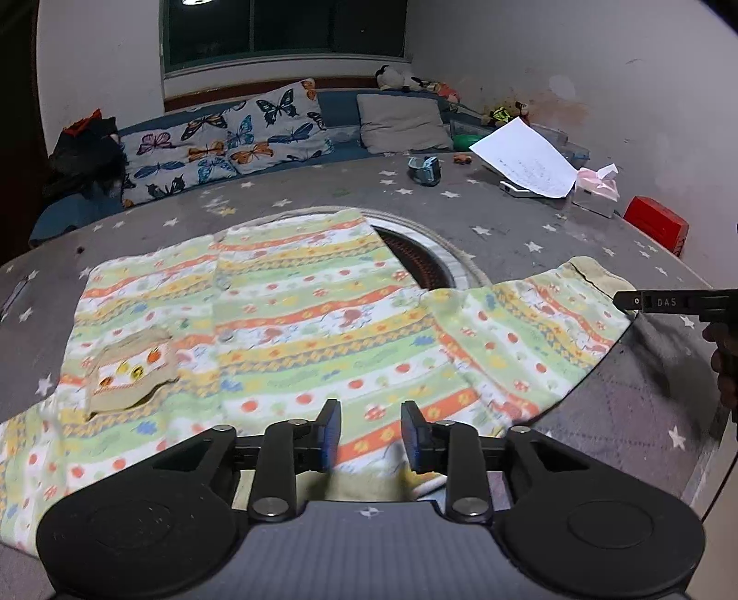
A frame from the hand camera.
How far do you reckon the grey star-print table at (508, 217) is from the beige chest pocket at (134, 374)? (in millimetres) Tell me briefly. The distance is about 476 millimetres.
So how much further back is the round inset hotplate at (415, 259) than the beige chest pocket at (134, 374), then? (in millimetres) Tell me briefly. Just about 146 millimetres.
Let me know the depth of point (215, 362). (in millimetres) Tell me briefly. Close to 221 millimetres.
